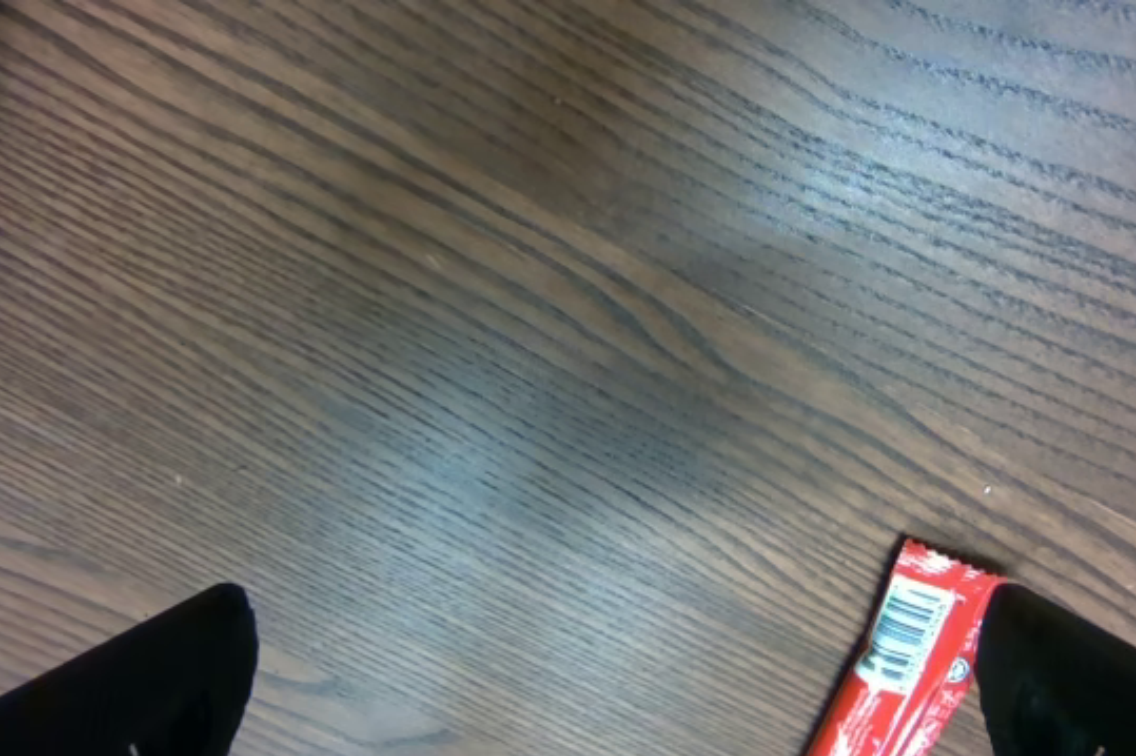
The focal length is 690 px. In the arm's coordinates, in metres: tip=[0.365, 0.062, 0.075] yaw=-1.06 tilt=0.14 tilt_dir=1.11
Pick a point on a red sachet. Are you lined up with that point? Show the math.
Red sachet: at (903, 653)
Where the gripper would land: (628, 407)
Error right in the picture ~ 0.078 m
Error up in the picture ~ -0.071 m
Picture right, in the arm's axes = (cos(yaw), sin(yaw)) = (cos(-1.06), sin(-1.06)) = (0.489, -0.872)
Picture up, in the arm's axes = (-sin(yaw), cos(yaw)) = (0.872, 0.489)
Move = error right * picture right + error up * picture up = 0.078 * (0.489, -0.872) + (-0.071) * (0.872, 0.489) = (-0.024, -0.103) m
Target = tip + move = (0.365, 0.062) + (-0.024, -0.103) = (0.341, -0.041) m
Distance to move = sqrt((-0.024)**2 + (-0.103)**2) = 0.106 m
Lined up (within 0.02 m)? 0.106 >= 0.02, so no
